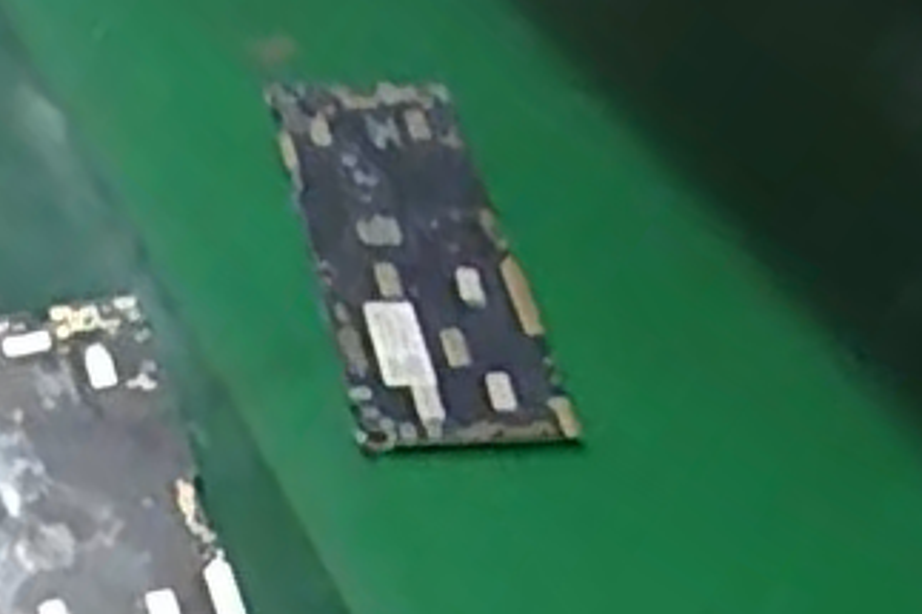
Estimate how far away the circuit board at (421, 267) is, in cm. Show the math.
Opposite edges: (374, 85), (472, 447)
Actual span ~ 8.1 cm
Span in the image = sqrt((472 - 374)**2 + (447 - 85)**2) = 375 px
Focal length ~ 1730 px
Distance from the camera = focal length * actual span / span in the image = 1730 * 8.1 / 375 = 37.4 cm
